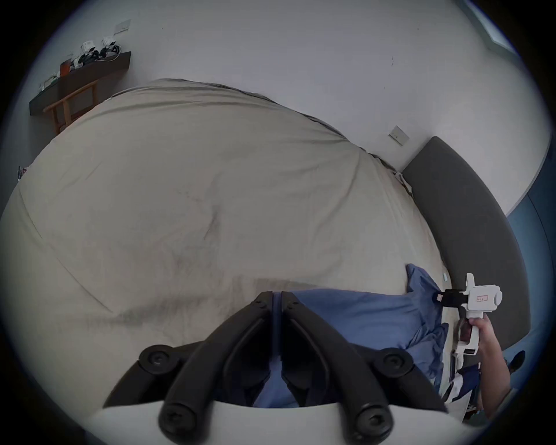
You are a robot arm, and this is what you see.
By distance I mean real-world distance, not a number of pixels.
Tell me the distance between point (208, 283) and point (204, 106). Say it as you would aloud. sixty-three centimetres
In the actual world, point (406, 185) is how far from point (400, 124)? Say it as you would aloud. forty-six centimetres
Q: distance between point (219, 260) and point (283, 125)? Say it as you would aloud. sixty-two centimetres
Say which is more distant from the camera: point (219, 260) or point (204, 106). point (204, 106)
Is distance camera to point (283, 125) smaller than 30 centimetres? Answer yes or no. no
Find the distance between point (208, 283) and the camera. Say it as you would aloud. twenty centimetres
